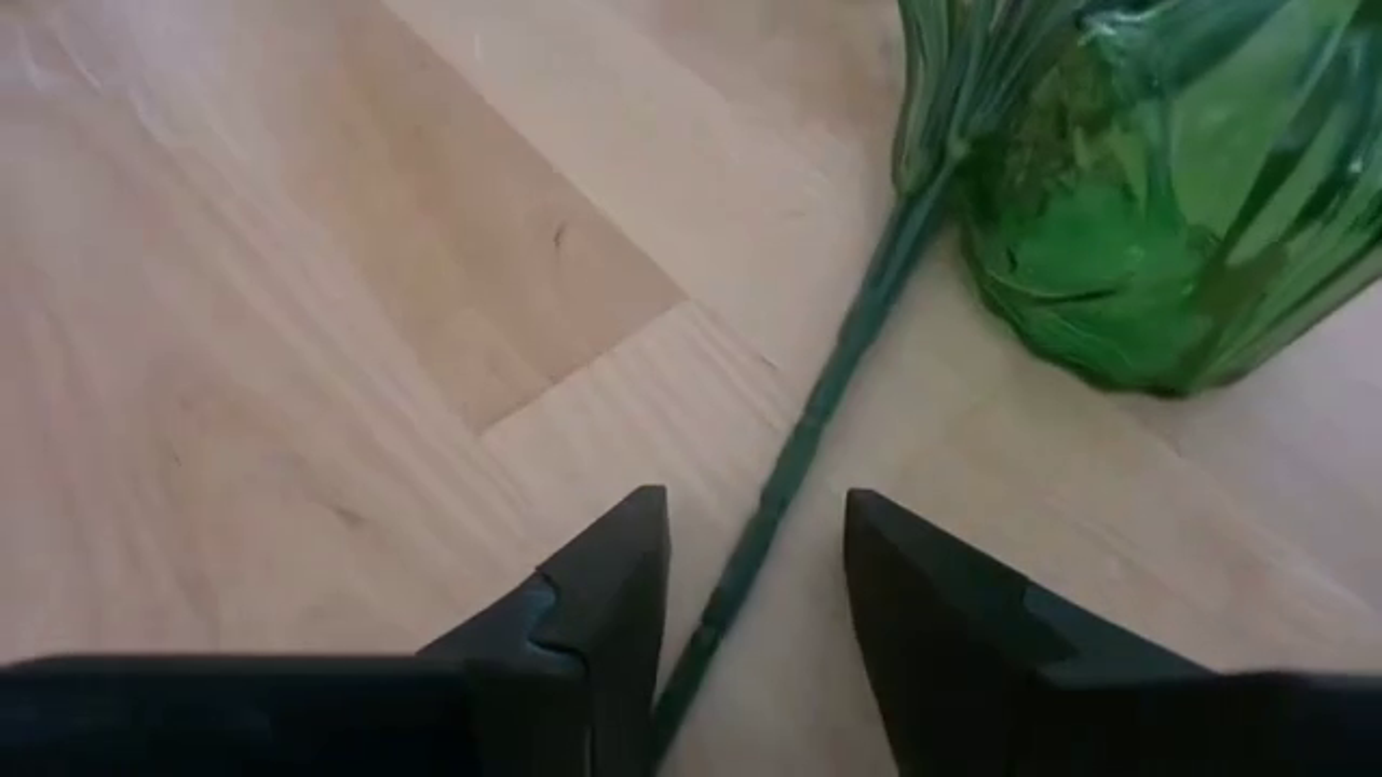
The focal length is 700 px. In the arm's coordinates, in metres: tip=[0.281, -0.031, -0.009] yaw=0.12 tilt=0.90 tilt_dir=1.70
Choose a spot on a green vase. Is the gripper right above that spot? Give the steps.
Green vase: at (1145, 195)
Where the gripper would land: (759, 522)
Gap right in the picture ≈ 0.060 m
Gap up in the picture ≈ 0.042 m
Picture right, in the arm's axes = (cos(yaw), sin(yaw)) = (cos(0.12), sin(0.12)) = (0.993, 0.120)
Picture up, in the arm's axes = (-sin(yaw), cos(yaw)) = (-0.120, 0.993)
Move = gap right × picture right + gap up × picture up = 0.060 × (0.993, 0.120) + 0.042 × (-0.120, 0.993) = (0.055, 0.049) m
Goal = tip + move = (0.281, -0.031) + (0.055, 0.049) = (0.336, 0.018) m
Length of the move = √(0.055² + 0.049²) = 0.074 m
Lined up (within 0.02 m)? 0.074 ≥ 0.02, so no
